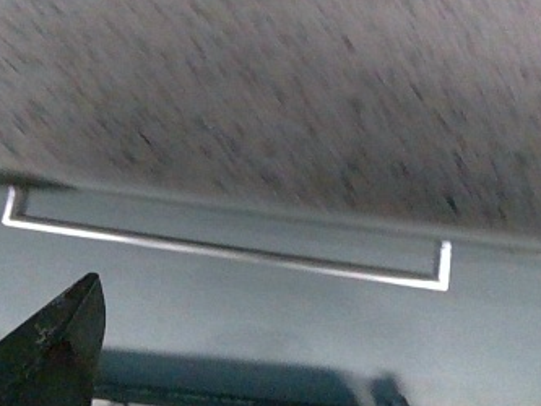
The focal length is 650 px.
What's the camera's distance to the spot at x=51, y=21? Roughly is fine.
about 19 centimetres
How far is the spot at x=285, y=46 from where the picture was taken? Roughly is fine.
about 18 centimetres
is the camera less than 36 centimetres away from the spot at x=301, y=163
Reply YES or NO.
YES
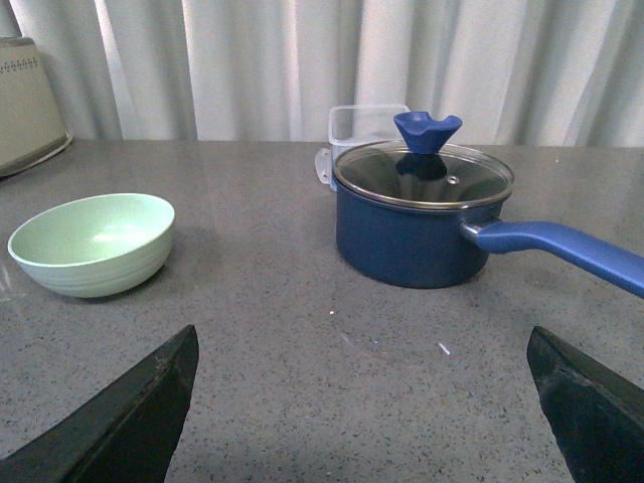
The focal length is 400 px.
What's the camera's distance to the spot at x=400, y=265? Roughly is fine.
about 36 centimetres
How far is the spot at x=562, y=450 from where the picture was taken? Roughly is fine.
about 9 centimetres
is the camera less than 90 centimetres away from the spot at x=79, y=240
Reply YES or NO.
YES
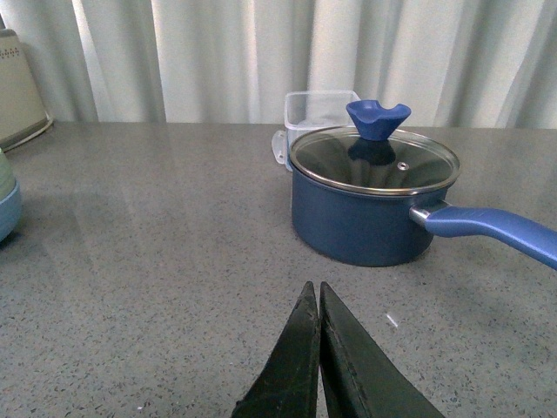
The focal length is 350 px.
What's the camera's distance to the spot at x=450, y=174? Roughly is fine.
about 31 centimetres
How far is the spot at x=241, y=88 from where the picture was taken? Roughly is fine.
about 71 centimetres
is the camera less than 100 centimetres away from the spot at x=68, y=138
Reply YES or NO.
YES
